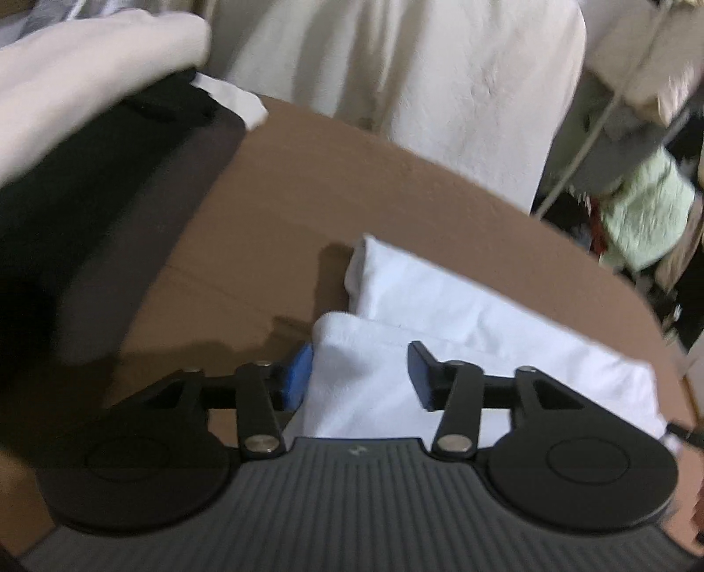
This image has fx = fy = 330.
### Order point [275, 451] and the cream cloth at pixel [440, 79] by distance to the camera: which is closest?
Point [275, 451].

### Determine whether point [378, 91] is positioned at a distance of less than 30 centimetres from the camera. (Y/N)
N.

